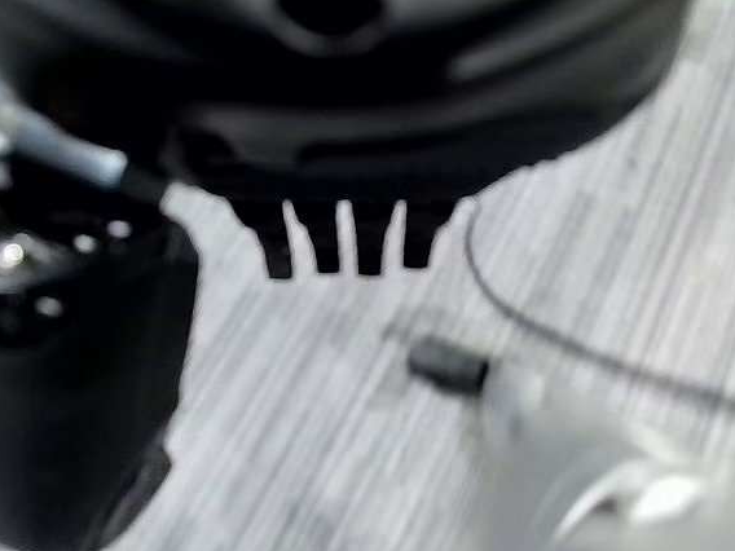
The difference in camera distance, pixel (476, 245) minus pixel (651, 42), is 23.4 inches.
Between pixel (273, 277) and pixel (31, 73), the more distant from the lens is pixel (273, 277).
Pixel (18, 536) lies at roughly 2.8 inches from the camera.
Pixel (18, 377) and pixel (18, 536) are 1.6 inches apart.
Of pixel (286, 515) and pixel (18, 377), the one farther from the camera is pixel (286, 515).
From pixel (286, 515) to pixel (273, 277) it is 23.0 inches.
